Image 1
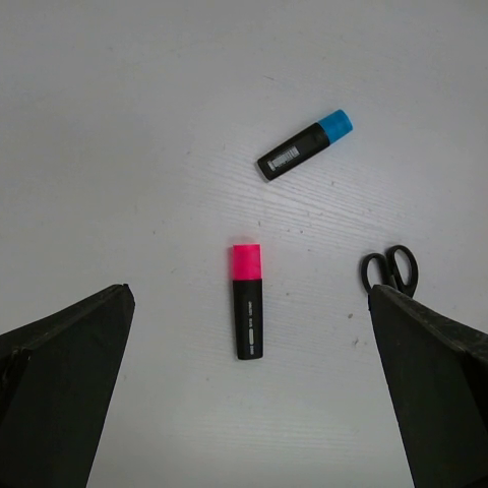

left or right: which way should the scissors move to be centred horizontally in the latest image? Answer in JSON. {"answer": "left"}
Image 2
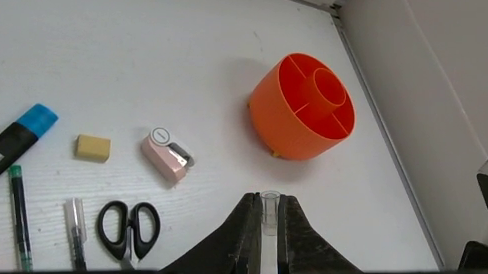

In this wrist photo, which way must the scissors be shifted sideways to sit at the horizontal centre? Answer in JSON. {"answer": "right"}
